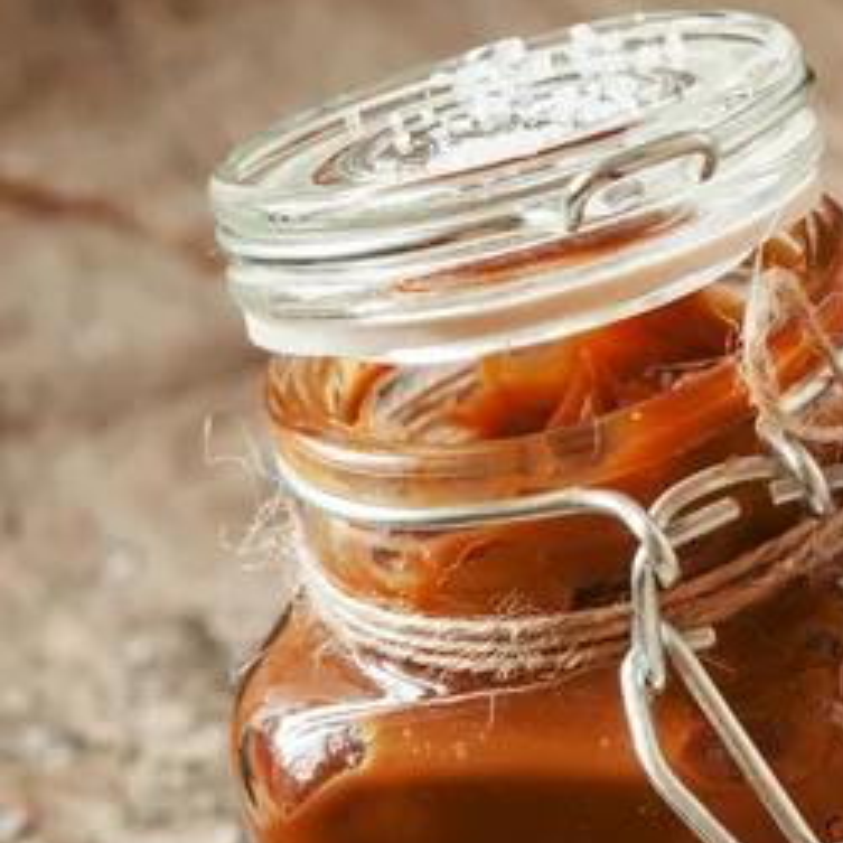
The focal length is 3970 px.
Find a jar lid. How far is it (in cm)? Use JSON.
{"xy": [518, 186], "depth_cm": 31.2}
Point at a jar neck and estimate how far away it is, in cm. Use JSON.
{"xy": [535, 438], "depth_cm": 31.2}
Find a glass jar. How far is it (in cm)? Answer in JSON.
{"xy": [656, 760], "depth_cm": 30.5}
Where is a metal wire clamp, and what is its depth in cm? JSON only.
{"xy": [683, 649], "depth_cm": 30.6}
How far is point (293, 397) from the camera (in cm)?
33.0
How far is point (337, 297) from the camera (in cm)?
31.9
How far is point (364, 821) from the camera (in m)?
0.321
